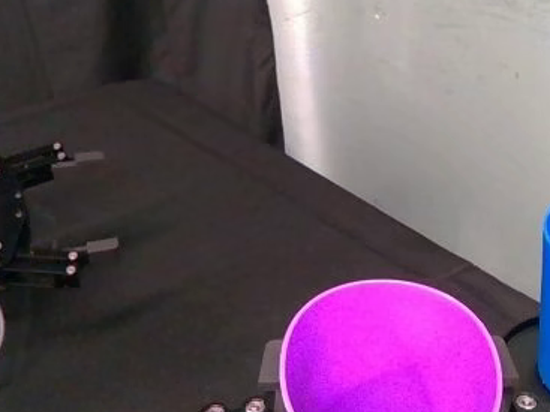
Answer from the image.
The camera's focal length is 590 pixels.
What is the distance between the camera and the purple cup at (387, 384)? 17.5 cm.
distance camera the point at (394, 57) 86.6 cm.
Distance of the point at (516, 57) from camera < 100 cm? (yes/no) Yes.
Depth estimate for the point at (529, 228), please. 78.8 cm.
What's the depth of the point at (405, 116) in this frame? 89.7 cm.
